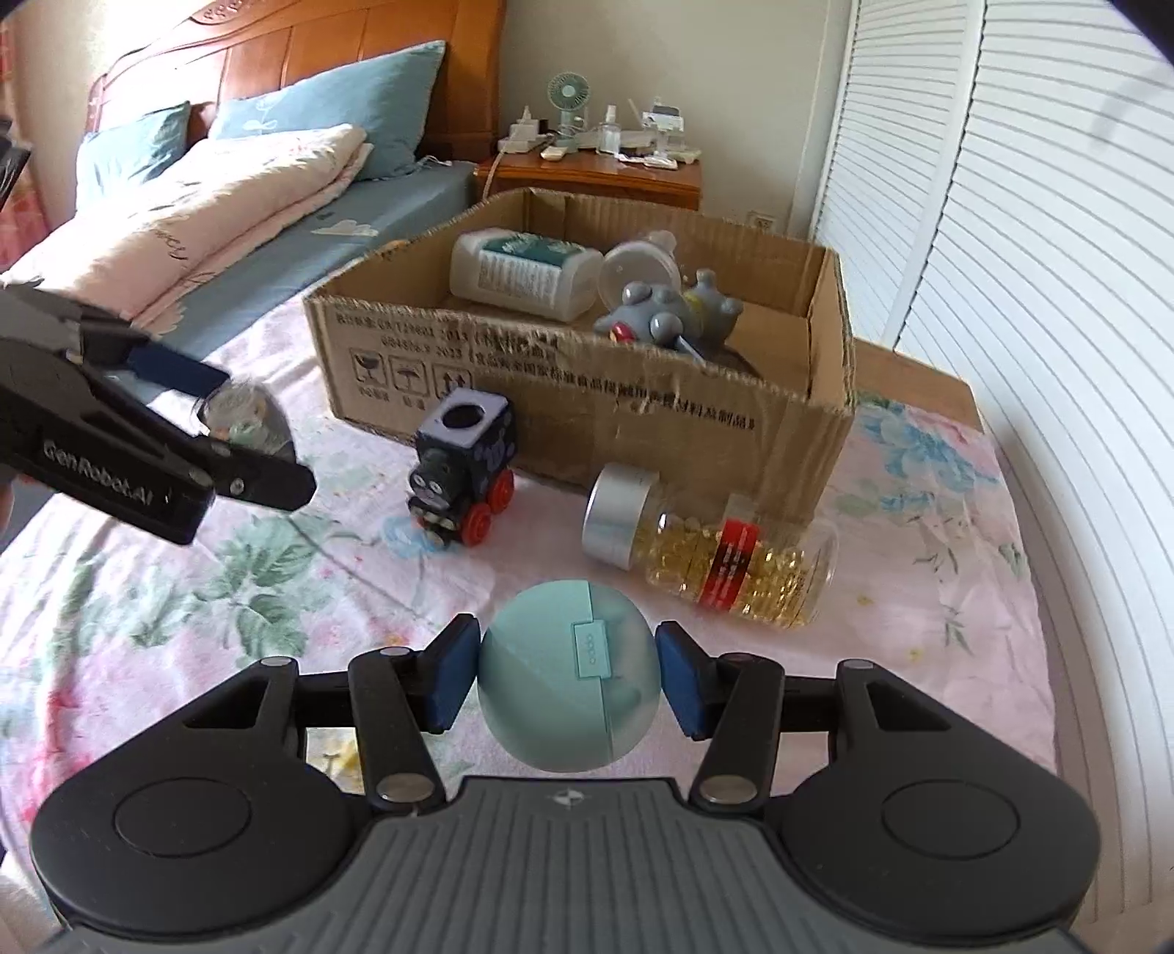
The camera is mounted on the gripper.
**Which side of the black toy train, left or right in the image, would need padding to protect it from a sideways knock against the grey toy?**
right

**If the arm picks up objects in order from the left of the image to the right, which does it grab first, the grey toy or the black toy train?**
the black toy train

